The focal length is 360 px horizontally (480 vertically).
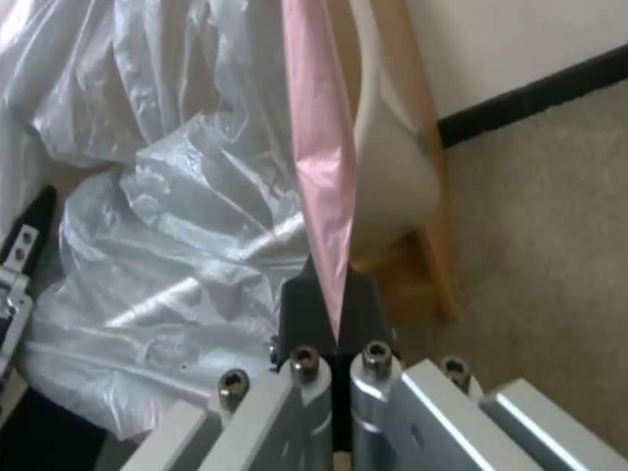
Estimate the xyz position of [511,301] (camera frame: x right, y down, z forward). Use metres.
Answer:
(0.312, 0.078, 0.586)

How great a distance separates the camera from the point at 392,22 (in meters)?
0.56

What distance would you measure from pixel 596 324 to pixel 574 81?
370 millimetres

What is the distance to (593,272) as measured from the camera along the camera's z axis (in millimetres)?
550

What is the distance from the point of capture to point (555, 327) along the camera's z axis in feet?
1.77

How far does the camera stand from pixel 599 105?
675mm

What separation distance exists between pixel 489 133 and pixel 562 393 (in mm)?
424

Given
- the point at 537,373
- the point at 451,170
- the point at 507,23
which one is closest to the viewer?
the point at 537,373

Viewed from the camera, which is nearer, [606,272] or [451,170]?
[606,272]

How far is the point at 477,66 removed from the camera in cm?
70.8

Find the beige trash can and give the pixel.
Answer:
(387, 148)

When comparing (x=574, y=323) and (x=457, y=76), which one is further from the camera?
(x=457, y=76)

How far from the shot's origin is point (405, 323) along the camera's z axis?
2.134 ft

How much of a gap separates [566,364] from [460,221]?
25.6 cm

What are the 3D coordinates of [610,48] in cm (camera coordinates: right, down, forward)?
(52.0, -24.7, 65.4)

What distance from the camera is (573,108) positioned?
699 mm

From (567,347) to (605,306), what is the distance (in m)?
0.07

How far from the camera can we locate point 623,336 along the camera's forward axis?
0.49 metres
